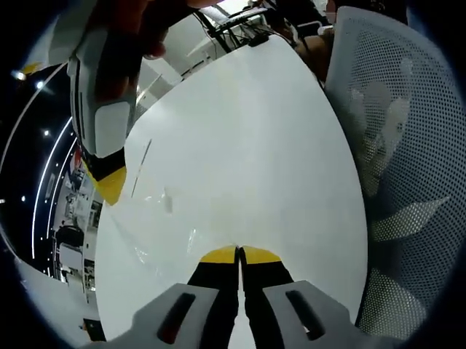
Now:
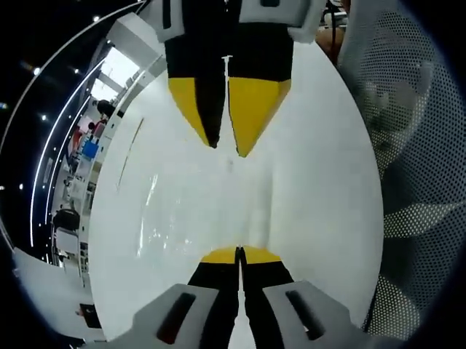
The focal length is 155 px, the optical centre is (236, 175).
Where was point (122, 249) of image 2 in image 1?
[127, 259]
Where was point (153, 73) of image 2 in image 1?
[154, 93]
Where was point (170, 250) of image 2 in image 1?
[175, 255]
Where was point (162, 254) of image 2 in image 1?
[167, 259]
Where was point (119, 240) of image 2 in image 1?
[123, 250]
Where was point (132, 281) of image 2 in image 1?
[135, 288]
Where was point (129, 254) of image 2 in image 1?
[134, 263]
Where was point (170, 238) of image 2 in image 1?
[176, 244]
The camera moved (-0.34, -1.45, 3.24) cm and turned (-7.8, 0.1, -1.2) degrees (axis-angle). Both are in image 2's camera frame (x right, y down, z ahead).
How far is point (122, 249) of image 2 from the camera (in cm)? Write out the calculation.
Match in image 1: (127, 259)
Lens distortion: too large to triangulate
Estimated depth ≈ 27.1 cm
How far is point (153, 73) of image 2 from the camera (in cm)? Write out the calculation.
Match in image 1: (154, 93)
Lens distortion: too large to triangulate
Estimated depth ≈ 241.1 cm
